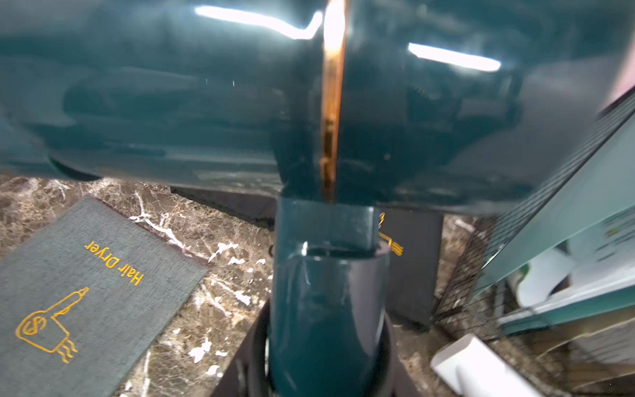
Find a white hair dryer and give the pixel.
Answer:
(481,366)

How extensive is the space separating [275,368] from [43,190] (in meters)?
0.470

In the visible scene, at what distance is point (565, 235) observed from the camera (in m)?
0.240

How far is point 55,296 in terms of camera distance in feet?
0.879

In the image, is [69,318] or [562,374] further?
[562,374]

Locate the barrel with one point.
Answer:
[231,95]

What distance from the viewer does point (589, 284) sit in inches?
9.73

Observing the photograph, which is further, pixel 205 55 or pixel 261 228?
pixel 261 228

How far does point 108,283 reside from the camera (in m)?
0.286

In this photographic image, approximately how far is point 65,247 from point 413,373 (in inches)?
18.55

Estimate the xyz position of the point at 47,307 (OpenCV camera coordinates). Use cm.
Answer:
(-30.9, 11.6, 26.1)

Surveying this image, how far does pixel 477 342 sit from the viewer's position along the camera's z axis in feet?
0.914

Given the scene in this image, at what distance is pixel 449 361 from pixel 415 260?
0.426 ft

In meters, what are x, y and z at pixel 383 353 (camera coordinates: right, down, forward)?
(0.020, 0.044, 0.073)

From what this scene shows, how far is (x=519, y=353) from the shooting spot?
1.135 ft

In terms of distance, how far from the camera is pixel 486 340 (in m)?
0.348

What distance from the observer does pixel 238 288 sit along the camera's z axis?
0.315 m

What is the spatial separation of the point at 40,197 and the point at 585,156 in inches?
28.76

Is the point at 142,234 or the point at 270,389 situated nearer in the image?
the point at 270,389
